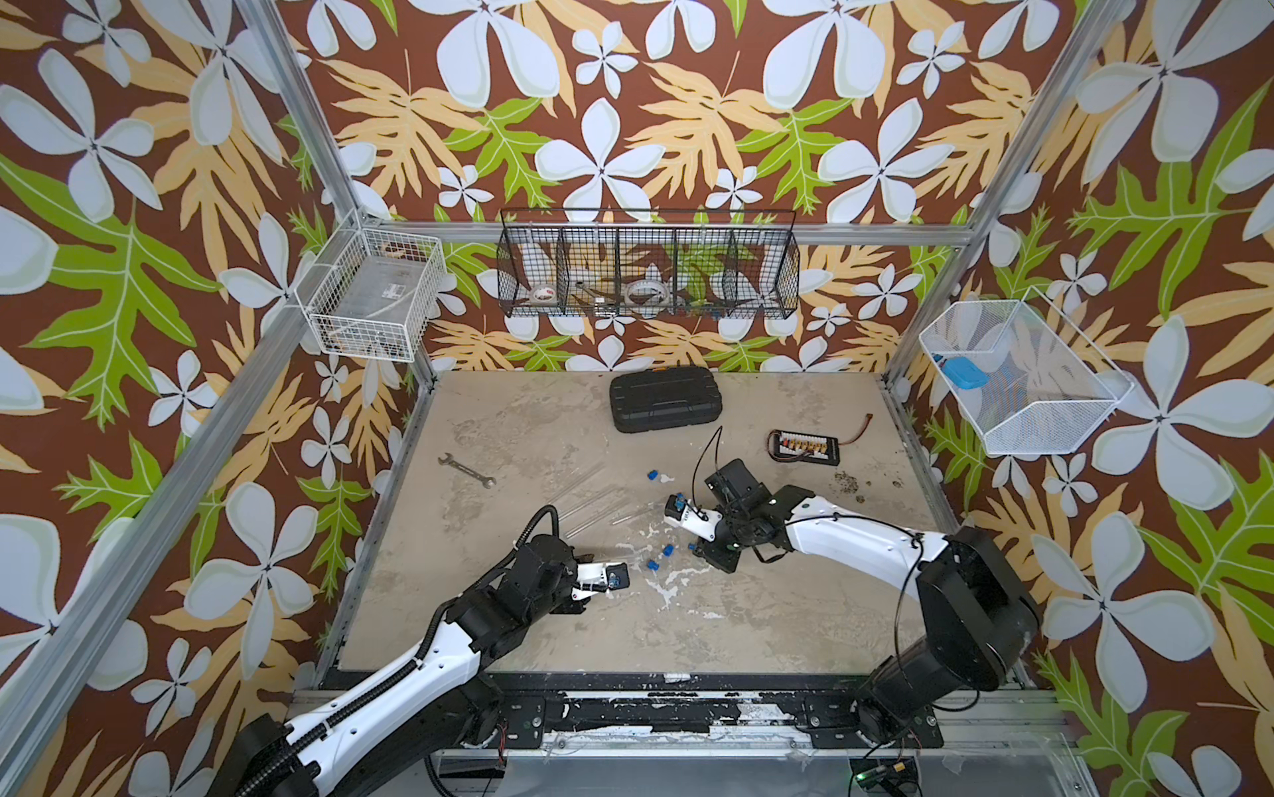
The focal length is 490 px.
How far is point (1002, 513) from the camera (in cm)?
89.4
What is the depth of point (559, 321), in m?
1.152
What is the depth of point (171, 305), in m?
0.570
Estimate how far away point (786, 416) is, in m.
1.151
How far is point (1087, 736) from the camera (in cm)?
71.9
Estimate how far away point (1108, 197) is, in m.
0.694
